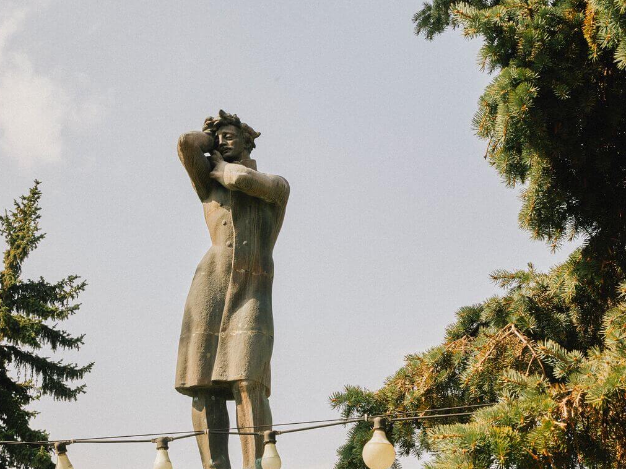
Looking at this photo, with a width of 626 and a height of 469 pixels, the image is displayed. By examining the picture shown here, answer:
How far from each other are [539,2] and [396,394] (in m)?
3.83

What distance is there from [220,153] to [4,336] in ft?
40.1

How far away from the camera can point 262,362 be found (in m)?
6.39

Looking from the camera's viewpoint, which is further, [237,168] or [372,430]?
[372,430]

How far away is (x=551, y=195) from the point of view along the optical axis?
795 centimetres

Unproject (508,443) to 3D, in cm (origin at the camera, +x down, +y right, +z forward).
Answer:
(116, 108, 577)

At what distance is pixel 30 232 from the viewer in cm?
1903

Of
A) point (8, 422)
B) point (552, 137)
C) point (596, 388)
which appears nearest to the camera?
point (596, 388)

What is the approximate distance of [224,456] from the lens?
6378 mm

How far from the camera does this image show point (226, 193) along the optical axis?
268 inches

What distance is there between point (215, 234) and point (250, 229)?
241mm

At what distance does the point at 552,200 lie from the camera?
7.98m

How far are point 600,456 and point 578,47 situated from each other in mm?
2756

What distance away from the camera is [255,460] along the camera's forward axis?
20.5ft

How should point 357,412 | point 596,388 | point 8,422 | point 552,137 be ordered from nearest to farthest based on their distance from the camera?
point 596,388 → point 552,137 → point 357,412 → point 8,422

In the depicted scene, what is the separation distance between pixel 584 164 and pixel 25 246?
43.6 feet

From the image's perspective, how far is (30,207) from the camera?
19162 millimetres

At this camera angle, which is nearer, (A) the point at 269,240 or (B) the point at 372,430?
(A) the point at 269,240

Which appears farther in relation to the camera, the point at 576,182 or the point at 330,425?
the point at 576,182

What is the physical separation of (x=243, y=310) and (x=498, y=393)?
1.89 m

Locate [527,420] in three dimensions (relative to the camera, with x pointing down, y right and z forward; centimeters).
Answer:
(107, 123, 601)

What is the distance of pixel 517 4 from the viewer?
718cm

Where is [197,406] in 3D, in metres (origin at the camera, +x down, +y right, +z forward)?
(1.11, -0.74, 6.53)
